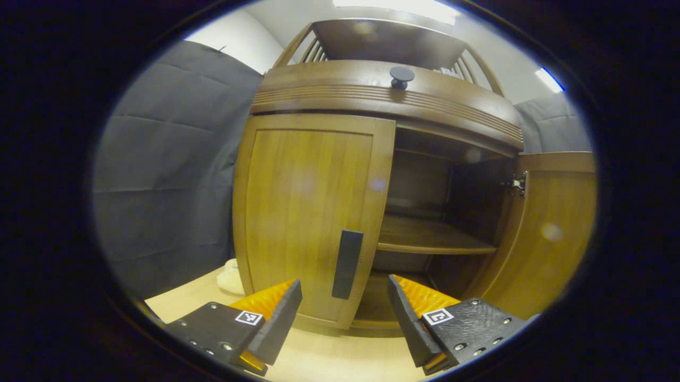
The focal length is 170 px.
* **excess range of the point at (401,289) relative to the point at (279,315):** 1.2 inches.
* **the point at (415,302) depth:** 3.2 inches.
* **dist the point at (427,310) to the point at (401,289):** 1.3 inches.
